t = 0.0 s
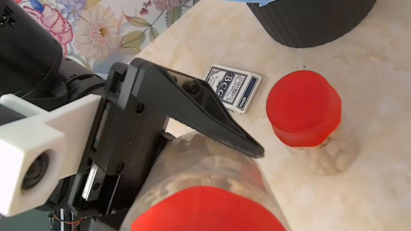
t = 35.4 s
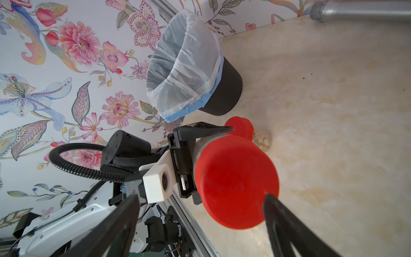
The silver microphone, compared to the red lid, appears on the right side in the image.
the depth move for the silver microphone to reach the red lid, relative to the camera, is closer
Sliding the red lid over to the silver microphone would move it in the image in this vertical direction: up.
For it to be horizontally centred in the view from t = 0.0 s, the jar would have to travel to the left.
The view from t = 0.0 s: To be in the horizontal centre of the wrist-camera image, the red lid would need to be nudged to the left.
